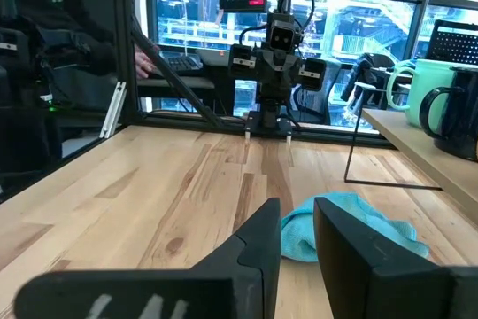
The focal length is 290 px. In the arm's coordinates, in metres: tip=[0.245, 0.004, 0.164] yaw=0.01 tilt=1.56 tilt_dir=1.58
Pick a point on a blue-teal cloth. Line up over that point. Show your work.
Blue-teal cloth: pixel (298, 236)
Going straight down, the gripper lands: below the picture
Gap right in the picture ≈ 0.035 m
Gap up in the picture ≈ 0.180 m
Picture right, in the arm's axes = (cos(yaw), sin(yaw)) = (cos(0.01), sin(0.01)) = (1.000, 0.010)
Picture up, in the arm's axes = (-sin(yaw), cos(yaw)) = (-0.010, 1.000)
Move = gap right · picture right + gap up · picture up = 0.035 · (1.000, 0.010) + 0.180 · (-0.010, 1.000) = (0.033, 0.180) m
Goal = tip + move = (0.245, 0.004) + (0.033, 0.180) = (0.278, 0.184) m
Distance to move = √(0.033² + 0.180²) = 0.183 m
Lined up to begin with (within 0.02 m)? 0.183 ≥ 0.02, so no
